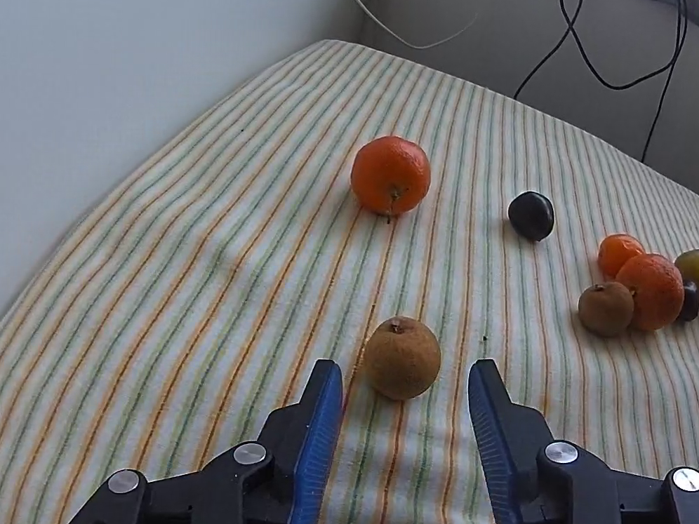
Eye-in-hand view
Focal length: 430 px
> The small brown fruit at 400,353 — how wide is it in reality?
About 0.024 m.
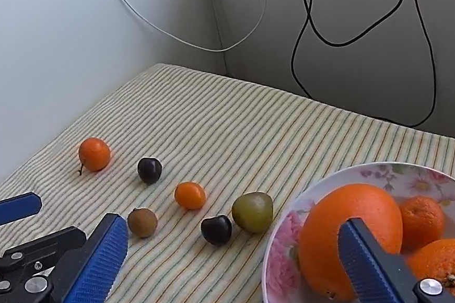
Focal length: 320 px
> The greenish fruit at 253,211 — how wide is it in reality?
About 0.032 m.
